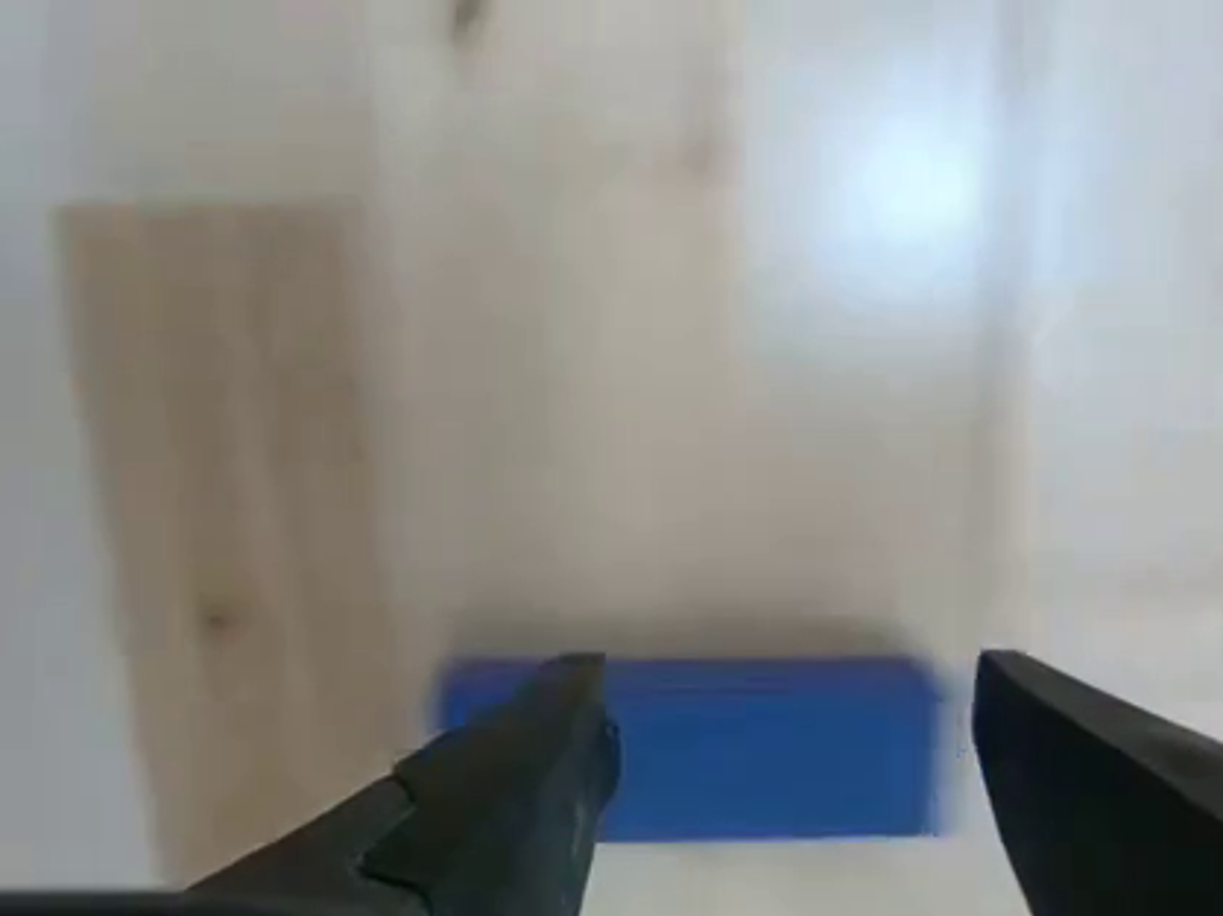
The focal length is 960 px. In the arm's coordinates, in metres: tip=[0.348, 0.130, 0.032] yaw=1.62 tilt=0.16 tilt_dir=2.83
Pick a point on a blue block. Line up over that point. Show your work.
Blue block: at (773, 744)
Spot straight below the gripper: (772, 594)
Gap right in the image ~ -0.001 m
Gap up in the image ~ -0.019 m
Image right, in the arm's axes = (cos(yaw), sin(yaw)) = (cos(1.62), sin(1.62)) = (-0.049, 0.999)
Image up, in the arm's axes = (-sin(yaw), cos(yaw)) = (-0.999, -0.049)
Move = gap right * image right + gap up * image up = -0.001 * (-0.049, 0.999) + (-0.019) * (-0.999, -0.049) = (0.019, 0.000) m
Goal = tip + move = (0.348, 0.130) + (0.019, 0.000) = (0.367, 0.130) m
Distance to move = sqrt(0.019**2 + 0.000**2) = 0.019 m
Lined up to begin with (within 0.02 m)? 0.019 < 0.02, so yes
